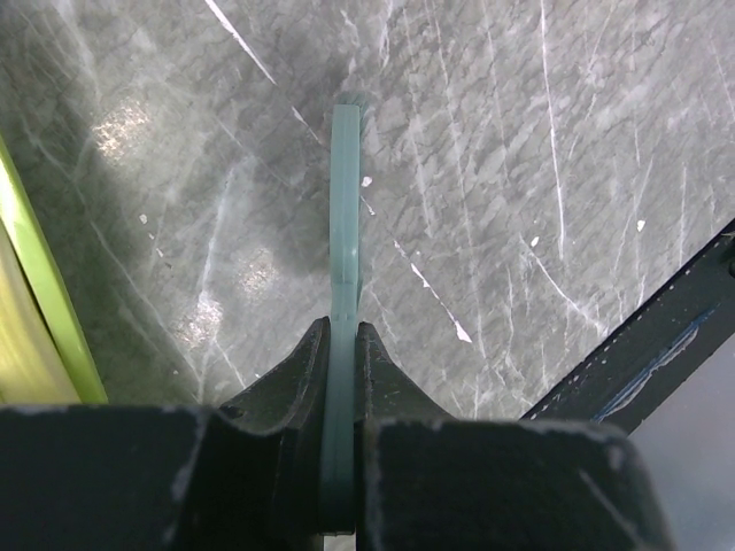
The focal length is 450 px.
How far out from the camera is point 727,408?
19.62 inches

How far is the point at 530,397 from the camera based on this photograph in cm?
38.9

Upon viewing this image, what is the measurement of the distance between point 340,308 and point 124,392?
19.2cm

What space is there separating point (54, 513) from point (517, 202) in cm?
32.3

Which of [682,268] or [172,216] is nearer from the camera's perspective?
[172,216]

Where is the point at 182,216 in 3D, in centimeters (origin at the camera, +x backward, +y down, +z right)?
(-24.7, -3.4, -10.1)

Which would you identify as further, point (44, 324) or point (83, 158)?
point (83, 158)

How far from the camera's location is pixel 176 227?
0.248 m

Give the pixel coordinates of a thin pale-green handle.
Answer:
(345, 207)

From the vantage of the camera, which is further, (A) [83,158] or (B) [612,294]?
(B) [612,294]

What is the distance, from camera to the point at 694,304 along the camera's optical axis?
423 mm

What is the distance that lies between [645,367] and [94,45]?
49.3cm

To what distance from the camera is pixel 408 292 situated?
1.024 feet

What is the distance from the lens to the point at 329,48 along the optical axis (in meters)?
0.245

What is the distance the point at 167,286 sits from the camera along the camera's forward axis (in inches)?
10.09

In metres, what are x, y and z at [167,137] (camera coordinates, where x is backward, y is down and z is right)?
(-0.232, -0.073, -0.103)

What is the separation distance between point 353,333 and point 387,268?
0.583ft

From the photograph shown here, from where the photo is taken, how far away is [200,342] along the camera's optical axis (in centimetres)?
27.3
